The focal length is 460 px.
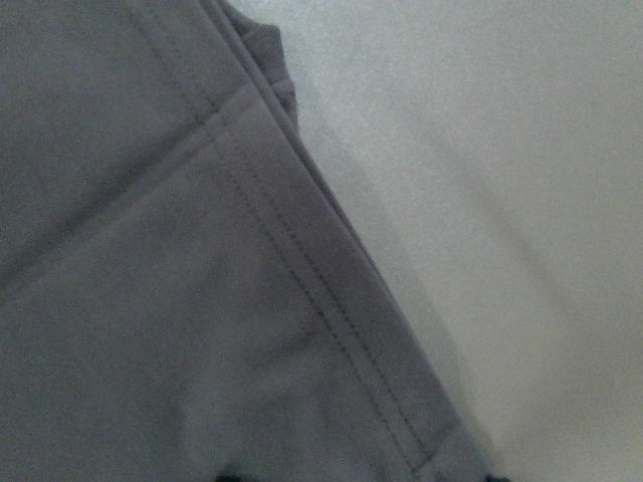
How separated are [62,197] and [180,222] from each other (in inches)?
1.52

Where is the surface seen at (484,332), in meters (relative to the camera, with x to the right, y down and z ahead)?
(0.052, 0.030, 0.148)

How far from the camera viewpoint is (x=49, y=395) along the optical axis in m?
0.145

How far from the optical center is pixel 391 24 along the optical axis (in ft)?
0.512

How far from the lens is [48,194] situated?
15.0 centimetres

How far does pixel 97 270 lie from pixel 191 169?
4.4cm

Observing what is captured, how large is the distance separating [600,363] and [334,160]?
0.352ft

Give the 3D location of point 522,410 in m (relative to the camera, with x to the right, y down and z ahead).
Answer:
(0.063, 0.054, 0.147)

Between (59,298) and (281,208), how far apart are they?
0.249ft

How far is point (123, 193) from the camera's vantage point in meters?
0.150

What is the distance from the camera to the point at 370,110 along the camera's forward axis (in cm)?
15.4

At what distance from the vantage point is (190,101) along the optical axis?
0.497 ft

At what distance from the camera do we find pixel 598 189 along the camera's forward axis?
0.501 ft

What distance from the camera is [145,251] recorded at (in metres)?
0.149

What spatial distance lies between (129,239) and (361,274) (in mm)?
75

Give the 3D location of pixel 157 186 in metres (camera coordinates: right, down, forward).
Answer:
(-0.053, -0.017, 0.149)

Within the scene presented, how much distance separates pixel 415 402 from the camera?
14.4cm
